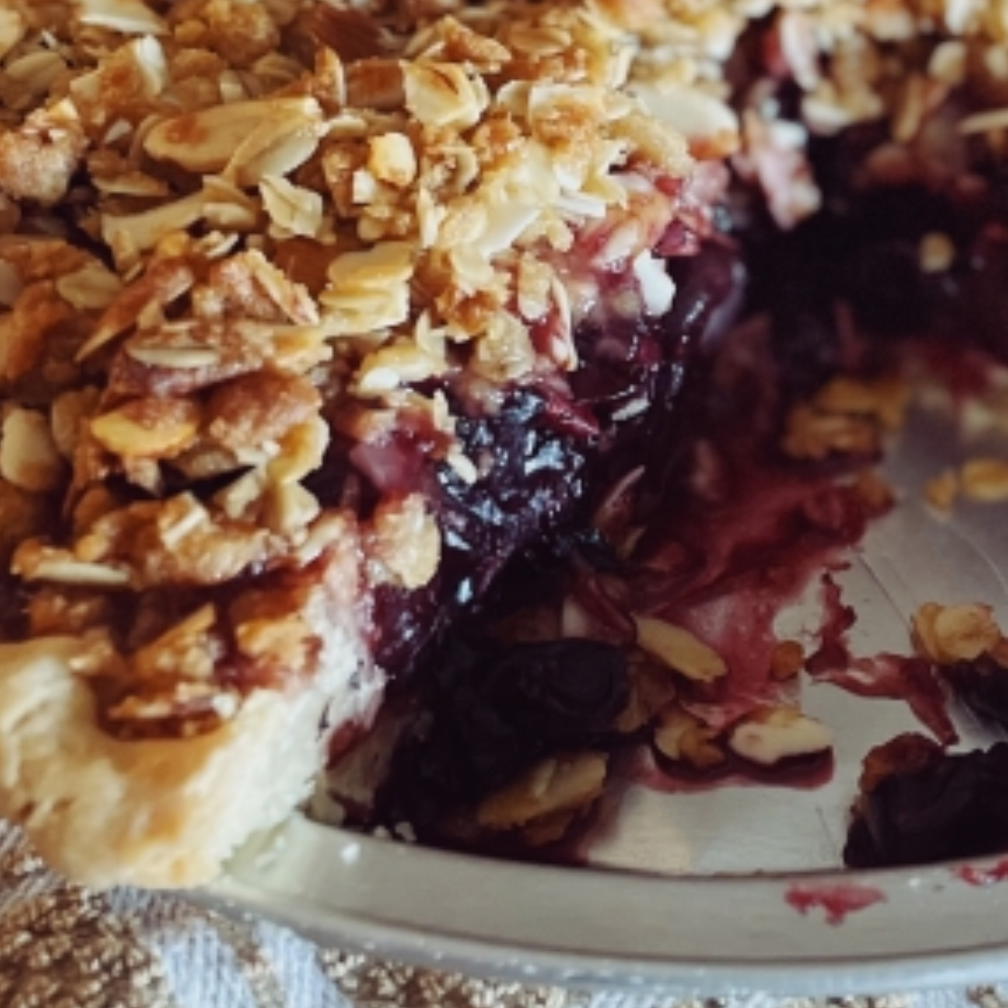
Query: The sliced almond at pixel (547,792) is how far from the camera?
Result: 350mm
